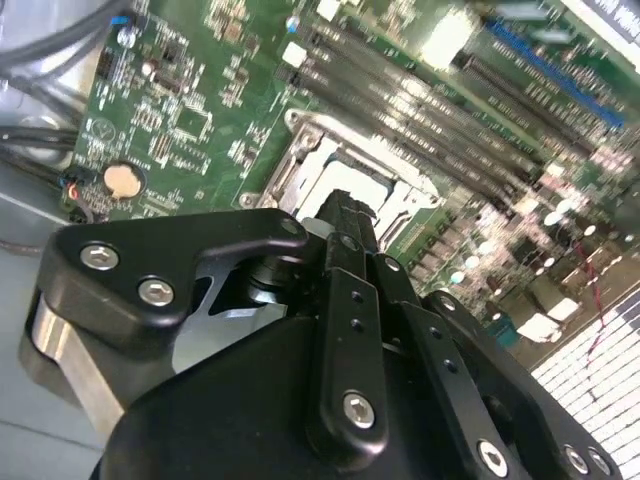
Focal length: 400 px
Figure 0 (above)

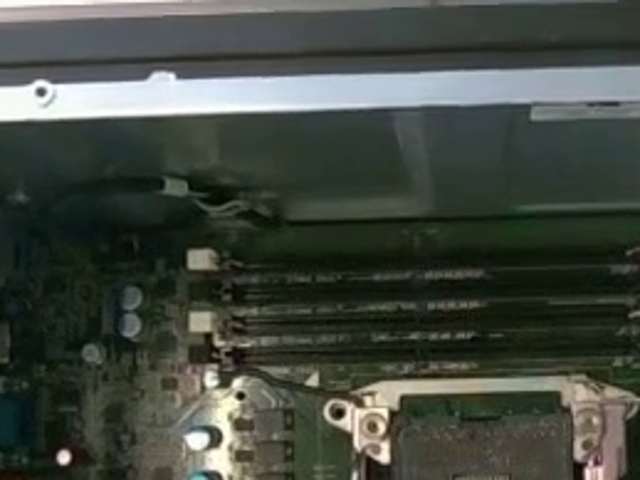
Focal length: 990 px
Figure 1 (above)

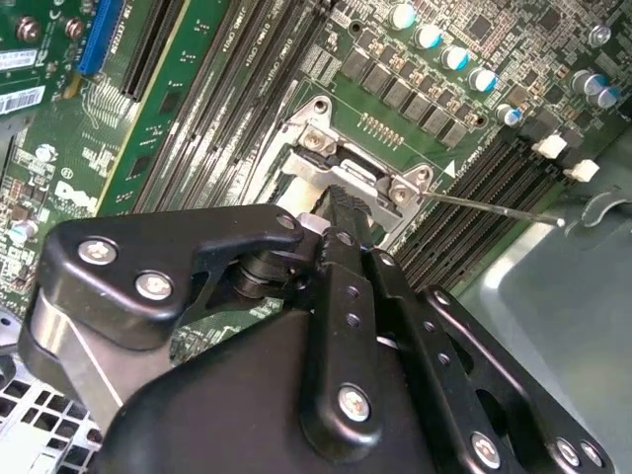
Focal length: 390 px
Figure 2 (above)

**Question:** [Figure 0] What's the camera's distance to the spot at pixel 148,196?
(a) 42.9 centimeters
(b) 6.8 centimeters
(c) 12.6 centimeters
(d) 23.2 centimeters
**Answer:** (d) 23.2 centimeters

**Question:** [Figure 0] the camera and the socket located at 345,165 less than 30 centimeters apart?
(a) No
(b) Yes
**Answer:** (b) Yes

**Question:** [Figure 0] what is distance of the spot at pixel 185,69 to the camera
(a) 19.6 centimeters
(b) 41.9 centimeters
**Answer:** (a) 19.6 centimeters

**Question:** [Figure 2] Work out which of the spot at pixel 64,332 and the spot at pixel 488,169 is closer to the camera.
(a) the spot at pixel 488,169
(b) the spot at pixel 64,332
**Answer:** (b) the spot at pixel 64,332

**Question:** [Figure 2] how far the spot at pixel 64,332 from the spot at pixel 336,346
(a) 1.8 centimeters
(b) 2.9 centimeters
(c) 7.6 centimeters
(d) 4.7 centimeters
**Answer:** (d) 4.7 centimeters

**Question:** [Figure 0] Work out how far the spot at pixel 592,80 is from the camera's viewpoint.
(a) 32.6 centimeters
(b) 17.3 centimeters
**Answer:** (b) 17.3 centimeters

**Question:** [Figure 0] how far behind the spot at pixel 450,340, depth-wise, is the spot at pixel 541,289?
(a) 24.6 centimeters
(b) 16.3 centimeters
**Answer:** (b) 16.3 centimeters

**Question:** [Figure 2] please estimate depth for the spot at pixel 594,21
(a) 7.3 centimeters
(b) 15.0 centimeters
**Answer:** (b) 15.0 centimeters

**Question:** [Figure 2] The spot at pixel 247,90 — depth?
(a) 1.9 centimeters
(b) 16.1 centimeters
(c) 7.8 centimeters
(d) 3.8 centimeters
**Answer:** (b) 16.1 centimeters

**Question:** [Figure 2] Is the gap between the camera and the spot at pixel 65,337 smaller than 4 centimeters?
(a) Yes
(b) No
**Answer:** (b) No

